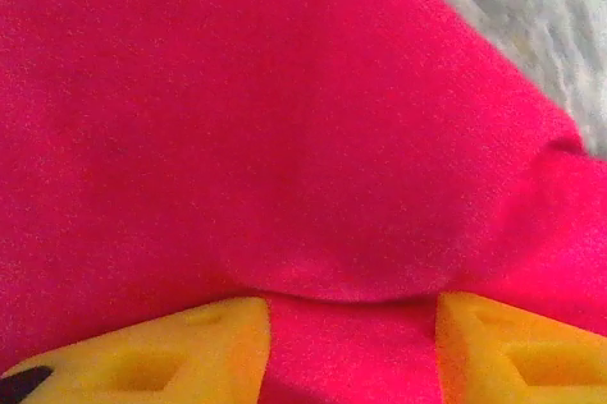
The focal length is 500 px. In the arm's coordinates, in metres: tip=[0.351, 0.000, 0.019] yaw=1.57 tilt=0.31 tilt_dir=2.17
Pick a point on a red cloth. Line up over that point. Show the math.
Red cloth: at (197, 92)
Where the gripper would land: (346, 319)
Gap right in the picture ≈ -0.023 m
Gap up in the picture ≈ 0.044 m
Picture right, in the arm's axes = (cos(yaw), sin(yaw)) = (cos(1.57), sin(1.57)) = (0.001, 1.000)
Picture up, in the arm's axes = (-sin(yaw), cos(yaw)) = (-1.000, 0.001)
Move = gap right * picture right + gap up * picture up = -0.023 * (0.001, 1.000) + 0.044 * (-1.000, 0.001) = (-0.044, -0.023) m
Goal = tip + move = (0.351, 0.000) + (-0.044, -0.023) = (0.307, -0.023) m
Distance to move = sqrt((-0.044)^2 + (-0.023)^2) = 0.050 m
Already lined up (within 0.02 m)? 0.050 >= 0.02, so no
